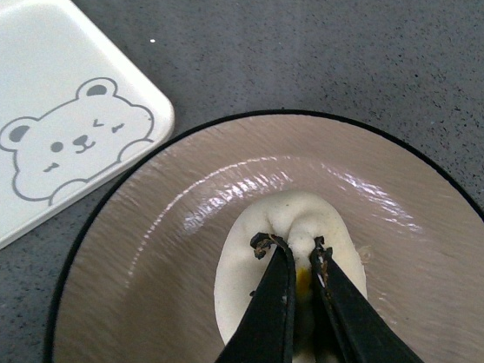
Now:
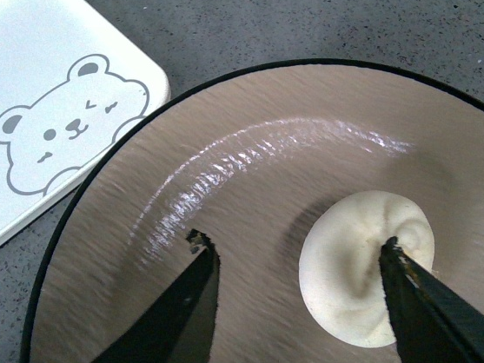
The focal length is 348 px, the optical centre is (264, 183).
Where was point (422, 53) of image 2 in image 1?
[389, 111]
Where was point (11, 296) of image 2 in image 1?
[12, 294]
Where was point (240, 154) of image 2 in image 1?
[238, 182]
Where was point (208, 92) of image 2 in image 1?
[216, 128]
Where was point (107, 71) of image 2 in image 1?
[115, 94]
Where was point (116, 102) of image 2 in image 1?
[122, 124]
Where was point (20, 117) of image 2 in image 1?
[27, 128]
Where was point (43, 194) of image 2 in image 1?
[48, 201]
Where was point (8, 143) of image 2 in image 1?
[14, 151]
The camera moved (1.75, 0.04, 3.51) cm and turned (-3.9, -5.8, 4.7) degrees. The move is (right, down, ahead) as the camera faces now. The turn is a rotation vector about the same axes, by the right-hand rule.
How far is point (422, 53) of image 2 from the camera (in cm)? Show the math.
Match in image 1: (389, 111)
Lens distortion: small
Corrected for the turn = (389, 111) rotated by (3.9, 5.8, -4.7) degrees = (425, 70)
Shift in y = 70 - 53 = 17 px
Pixels from centre = 70 - 183 = -113 px
Depth = (focal length · move down - pixels from centre · move ahead) / shift = (348 · 0.04 - (-113) · 3.51) / 17 = (13.92 - (-396.63)) / 17 = 410.55 / 17 = 24.2 cm
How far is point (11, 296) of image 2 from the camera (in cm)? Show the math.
Match in image 1: (12, 294)
Lens distortion: small
Corrected for the turn = (12, 294) rotated by (3.9, 5.8, -4.7) degrees = (74, 280)
Shift in x = 74 - 11 = 63 px
Pixels from centre = 74 - 264 = -190 px
Depth = (focal length · move right - pixels from centre · move ahead) / shift = (348 · 1.75 - (-190) · 3.51) / 63 = (609 - (-666.9)) / 63 = 1275.9 / 63 = 20.3 cm
